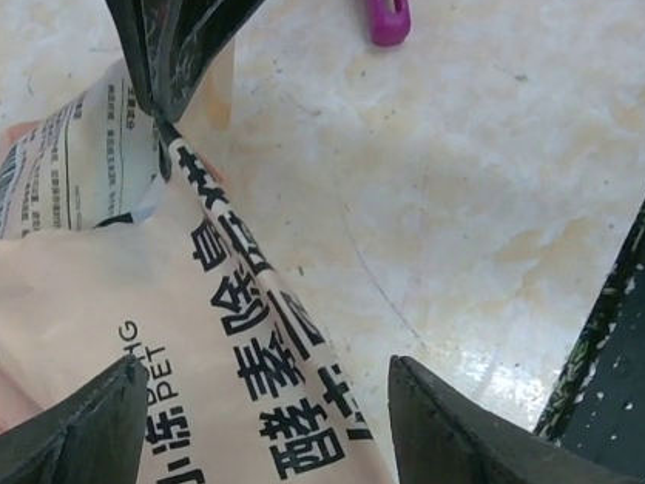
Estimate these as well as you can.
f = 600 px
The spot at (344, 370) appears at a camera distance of 30 centimeters.
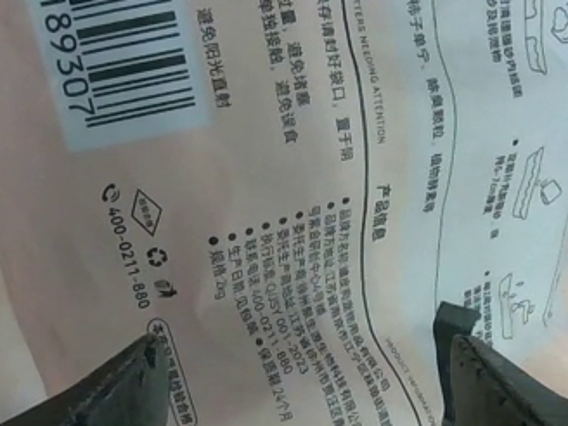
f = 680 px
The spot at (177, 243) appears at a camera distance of 16 centimeters.
